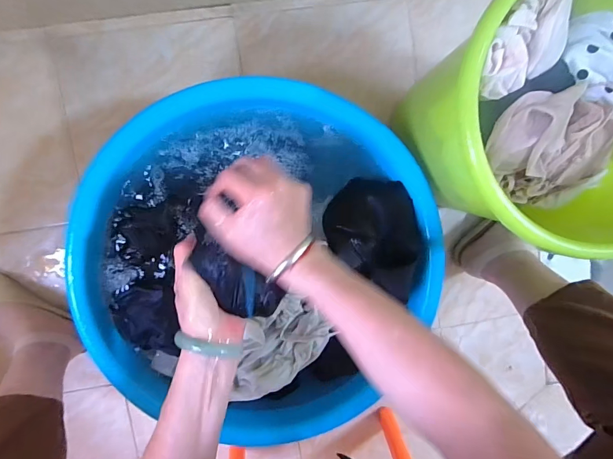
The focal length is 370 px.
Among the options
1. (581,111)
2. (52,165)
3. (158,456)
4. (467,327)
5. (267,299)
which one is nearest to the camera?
(158,456)

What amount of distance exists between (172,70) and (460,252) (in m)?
0.599

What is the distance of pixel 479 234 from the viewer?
2.246 ft

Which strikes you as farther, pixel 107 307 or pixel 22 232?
pixel 22 232

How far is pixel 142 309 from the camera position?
479 millimetres

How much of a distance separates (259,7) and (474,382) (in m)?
0.615

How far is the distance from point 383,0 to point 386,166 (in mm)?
335

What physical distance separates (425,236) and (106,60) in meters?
0.567

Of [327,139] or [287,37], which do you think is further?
[287,37]

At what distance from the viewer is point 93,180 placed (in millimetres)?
458

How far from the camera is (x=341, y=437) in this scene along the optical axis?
2.416 feet

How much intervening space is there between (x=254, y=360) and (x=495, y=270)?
0.413 meters

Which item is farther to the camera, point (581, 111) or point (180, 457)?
point (581, 111)

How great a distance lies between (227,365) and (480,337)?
1.966ft

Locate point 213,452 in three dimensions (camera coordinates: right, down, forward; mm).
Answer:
(-83, 199, 328)

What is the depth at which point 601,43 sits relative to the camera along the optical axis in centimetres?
47.5

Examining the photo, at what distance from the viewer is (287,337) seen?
53.4 centimetres

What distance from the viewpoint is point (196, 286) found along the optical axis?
348 mm

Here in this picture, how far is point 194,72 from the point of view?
2.029ft

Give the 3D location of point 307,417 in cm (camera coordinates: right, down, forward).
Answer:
(0.0, 28.9, 57.6)

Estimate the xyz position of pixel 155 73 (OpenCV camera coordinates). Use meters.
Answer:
(-0.251, -0.260, 0.607)

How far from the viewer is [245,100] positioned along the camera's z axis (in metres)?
0.502

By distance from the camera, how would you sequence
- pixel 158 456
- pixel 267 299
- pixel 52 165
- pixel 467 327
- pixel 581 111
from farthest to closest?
pixel 467 327
pixel 52 165
pixel 581 111
pixel 267 299
pixel 158 456
